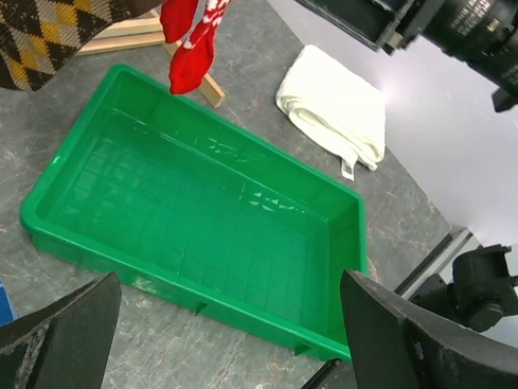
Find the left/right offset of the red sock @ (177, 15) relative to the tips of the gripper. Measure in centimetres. 4.3 left
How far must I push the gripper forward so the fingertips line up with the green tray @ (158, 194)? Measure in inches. 10.3
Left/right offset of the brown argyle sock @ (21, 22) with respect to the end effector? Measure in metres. 0.131 left
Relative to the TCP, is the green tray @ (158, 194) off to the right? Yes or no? No
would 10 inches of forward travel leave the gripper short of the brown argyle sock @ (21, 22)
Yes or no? No
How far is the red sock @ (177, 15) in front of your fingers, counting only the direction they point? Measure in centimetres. 26.3
